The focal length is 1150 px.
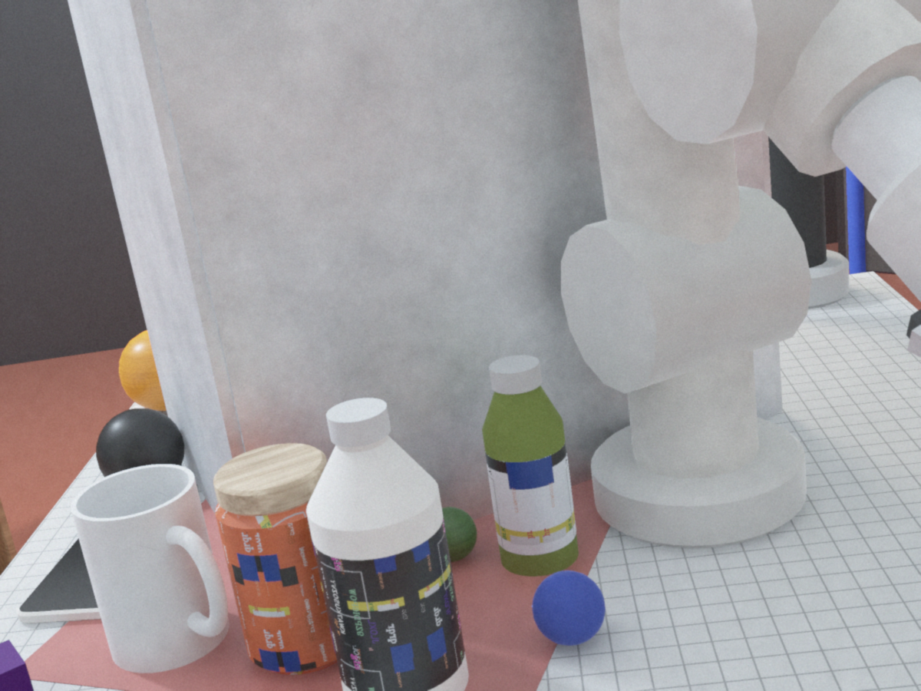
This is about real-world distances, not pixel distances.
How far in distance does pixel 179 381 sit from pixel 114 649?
224 millimetres

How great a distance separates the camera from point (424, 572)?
1.859ft

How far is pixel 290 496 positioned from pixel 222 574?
0.604 ft

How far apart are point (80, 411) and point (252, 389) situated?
3008mm

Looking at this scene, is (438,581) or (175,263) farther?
(175,263)

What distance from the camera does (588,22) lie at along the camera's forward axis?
661mm

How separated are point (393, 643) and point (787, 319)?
1.022ft

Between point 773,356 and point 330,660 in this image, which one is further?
point 773,356

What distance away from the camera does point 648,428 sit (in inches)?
28.46

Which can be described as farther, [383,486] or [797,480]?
[797,480]

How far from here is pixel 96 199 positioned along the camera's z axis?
390.6cm

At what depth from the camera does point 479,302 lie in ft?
2.438

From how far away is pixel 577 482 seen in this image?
810 millimetres

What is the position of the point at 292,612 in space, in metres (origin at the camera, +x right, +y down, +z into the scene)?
(-0.090, 0.143, 0.619)

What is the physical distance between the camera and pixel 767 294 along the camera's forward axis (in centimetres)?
68.1

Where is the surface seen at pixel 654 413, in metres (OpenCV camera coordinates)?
(0.120, 0.042, 0.715)

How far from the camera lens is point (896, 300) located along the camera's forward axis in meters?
1.076
